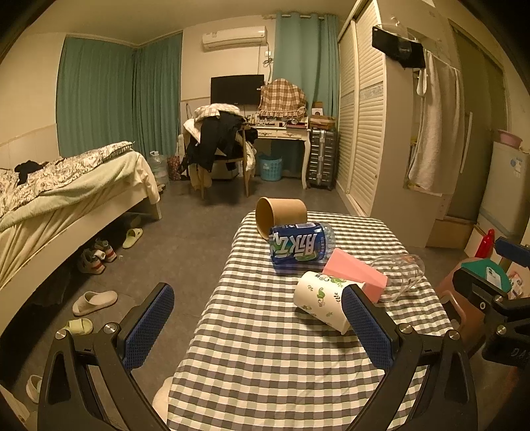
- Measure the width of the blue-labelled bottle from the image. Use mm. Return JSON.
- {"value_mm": 63}
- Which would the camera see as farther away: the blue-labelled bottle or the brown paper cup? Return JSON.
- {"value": "brown paper cup"}
